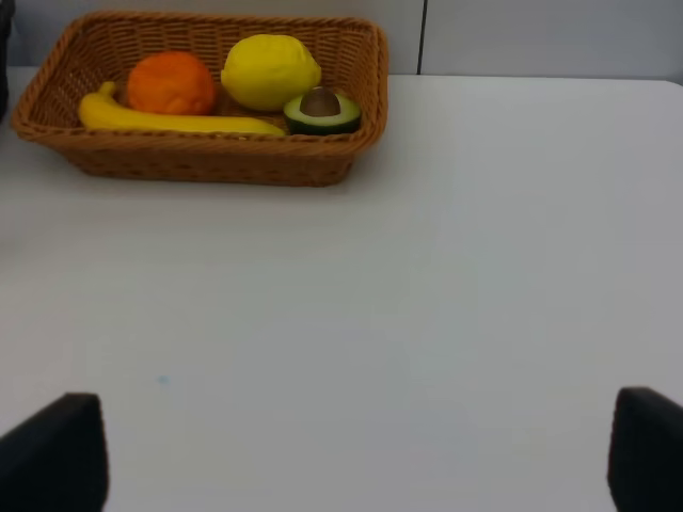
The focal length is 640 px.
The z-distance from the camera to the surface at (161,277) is 480 mm.
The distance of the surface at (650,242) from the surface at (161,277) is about 375 mm.
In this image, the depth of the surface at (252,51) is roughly 551 mm.
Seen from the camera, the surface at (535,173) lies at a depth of 563 mm.
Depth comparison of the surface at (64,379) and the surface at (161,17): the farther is the surface at (161,17).
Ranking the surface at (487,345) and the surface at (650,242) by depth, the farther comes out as the surface at (650,242).
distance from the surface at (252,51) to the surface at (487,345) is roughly 314 mm
